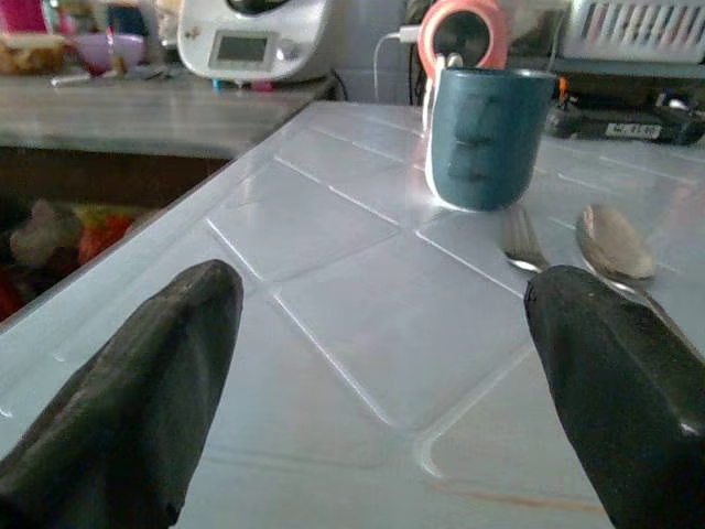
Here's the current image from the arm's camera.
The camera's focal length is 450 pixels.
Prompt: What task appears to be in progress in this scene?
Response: Handling tableware on a table

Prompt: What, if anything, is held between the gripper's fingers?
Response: The gripper is not holding anything.

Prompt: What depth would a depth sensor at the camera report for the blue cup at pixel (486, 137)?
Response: It's 11.4 in away.

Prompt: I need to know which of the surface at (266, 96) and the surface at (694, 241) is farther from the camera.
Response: The more distant is the surface at (266, 96).

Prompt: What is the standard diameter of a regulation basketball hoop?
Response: A regulation basketball hoop has an inside diameter of about 45.7 centimetres, or 18 inches.

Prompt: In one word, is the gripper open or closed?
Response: Open

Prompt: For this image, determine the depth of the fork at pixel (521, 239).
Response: I'd say 11.0 in.

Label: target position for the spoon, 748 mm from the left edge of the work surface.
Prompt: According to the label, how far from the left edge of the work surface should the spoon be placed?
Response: The spoon should be placed 748 mm from the left edge of the work surface.

